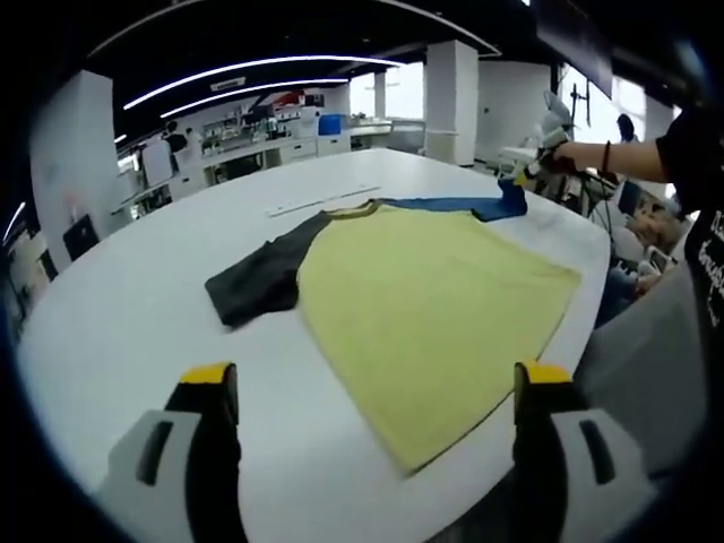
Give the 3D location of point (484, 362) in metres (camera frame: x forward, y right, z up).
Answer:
(0.202, 0.110, -0.095)

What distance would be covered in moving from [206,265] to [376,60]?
21.806 ft

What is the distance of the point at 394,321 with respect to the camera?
0.826 ft

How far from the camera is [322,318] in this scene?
0.841ft

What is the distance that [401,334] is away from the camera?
0.782 feet

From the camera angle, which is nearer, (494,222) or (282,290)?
(282,290)

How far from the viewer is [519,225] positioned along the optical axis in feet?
1.439

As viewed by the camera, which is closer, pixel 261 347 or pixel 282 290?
pixel 261 347

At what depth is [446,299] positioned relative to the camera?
27.6 cm

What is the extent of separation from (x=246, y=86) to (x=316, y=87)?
224.8 centimetres

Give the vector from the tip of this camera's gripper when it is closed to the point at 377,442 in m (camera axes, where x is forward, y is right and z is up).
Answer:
(0.024, 0.006, -0.088)

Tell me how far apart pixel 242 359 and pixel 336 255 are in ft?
0.655

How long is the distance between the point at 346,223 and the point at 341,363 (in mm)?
287

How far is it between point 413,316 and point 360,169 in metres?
0.692

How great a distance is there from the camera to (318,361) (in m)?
0.213

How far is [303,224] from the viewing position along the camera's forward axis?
1.462 feet

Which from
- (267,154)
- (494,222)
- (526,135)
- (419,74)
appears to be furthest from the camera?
(419,74)

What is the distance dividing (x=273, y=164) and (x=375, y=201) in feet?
8.080

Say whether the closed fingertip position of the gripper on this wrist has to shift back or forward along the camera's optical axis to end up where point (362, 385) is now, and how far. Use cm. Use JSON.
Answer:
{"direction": "forward", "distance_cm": 6.9}

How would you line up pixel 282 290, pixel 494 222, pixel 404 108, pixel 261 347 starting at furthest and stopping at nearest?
1. pixel 404 108
2. pixel 494 222
3. pixel 282 290
4. pixel 261 347

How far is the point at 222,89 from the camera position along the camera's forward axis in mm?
4097

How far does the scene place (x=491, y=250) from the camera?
0.359 m

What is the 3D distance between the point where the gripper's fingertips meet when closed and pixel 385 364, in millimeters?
96

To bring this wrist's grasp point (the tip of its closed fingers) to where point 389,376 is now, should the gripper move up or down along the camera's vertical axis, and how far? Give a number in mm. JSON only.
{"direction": "down", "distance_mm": 49}

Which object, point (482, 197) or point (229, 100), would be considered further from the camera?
point (229, 100)

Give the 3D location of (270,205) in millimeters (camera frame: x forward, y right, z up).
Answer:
(563, -263, 156)

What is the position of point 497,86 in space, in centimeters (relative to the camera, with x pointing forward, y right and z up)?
(348.2, 264.7, 381.9)
